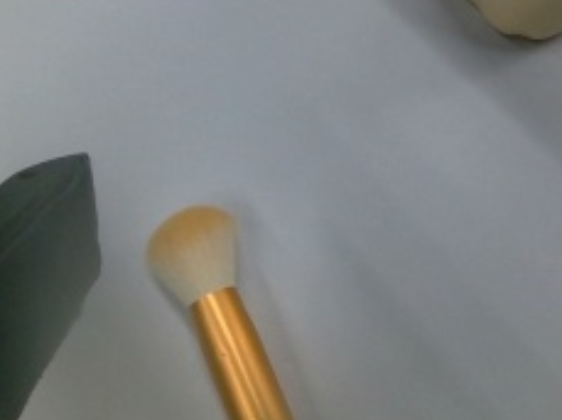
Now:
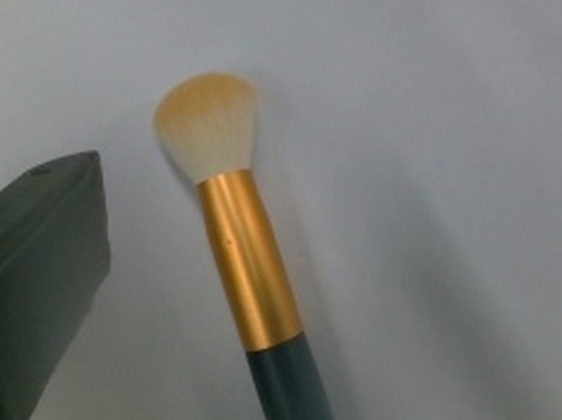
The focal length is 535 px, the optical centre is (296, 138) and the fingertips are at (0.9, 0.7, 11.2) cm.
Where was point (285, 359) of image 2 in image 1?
out of view
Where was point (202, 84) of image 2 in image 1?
[186, 216]
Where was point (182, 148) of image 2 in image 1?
[173, 274]
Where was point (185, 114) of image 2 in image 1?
[173, 242]
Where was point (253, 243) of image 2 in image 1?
[245, 355]
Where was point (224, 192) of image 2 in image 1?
[214, 309]
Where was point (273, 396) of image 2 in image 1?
out of view
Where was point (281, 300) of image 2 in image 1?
[275, 408]
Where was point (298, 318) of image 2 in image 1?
out of view
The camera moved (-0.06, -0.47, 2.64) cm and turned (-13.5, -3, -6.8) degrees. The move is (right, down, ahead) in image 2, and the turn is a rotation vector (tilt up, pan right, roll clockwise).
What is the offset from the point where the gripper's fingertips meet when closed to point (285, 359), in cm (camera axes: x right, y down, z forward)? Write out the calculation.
In image 1: out of view, so can't triangulate
Depth: about 13.6 cm
Right of the camera = (x - centre x) * depth / focal length = (285 - 296) * 13.6 / 535 = -0.3 cm
Down from the camera = (y - centre y) * depth / focal length = (359 - 138) * 13.6 / 535 = 5.6 cm
Offset = (right, down, depth) - fingertips = (-0.3, 5.6, 13.6) - (0.9, 0.7, 11.2) = (-1.2, 4.9, 2.4) cm
Is that point where the fingertips would close? no
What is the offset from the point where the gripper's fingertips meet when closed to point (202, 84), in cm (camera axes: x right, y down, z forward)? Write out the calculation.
In image 1: (186, 216)
Lens distortion: small
Corrected for the turn = (186, 216) rotated by (13.5, 3, 6.8) degrees = (214, 78)
Disparity in x = 214 - 202 = 12 px
Pixels from centre = 214 - 296 = -82 px
Depth = (focal length * move right - pixels from centre * move ahead) / disparity = (535 * (-0.06) - (-82) * 2.64) / 12 = (-32.1 - (-216.48)) / 12 = 184.38 / 12 = 15.4 cm
Right of the camera = (x - centre x) * depth / focal length = (202 - 296) * 15.4 / 535 = -2.7 cm
Down from the camera = (y - centre y) * depth / focal length = (84 - 138) * 15.4 / 535 = -1.6 cm
Offset = (right, down, depth) - fingertips = (-2.7, -1.6, 15.4) - (0.9, 0.7, 11.2) = (-3.6, -2.3, 4.2) cm
Is that point where the fingertips would close? no
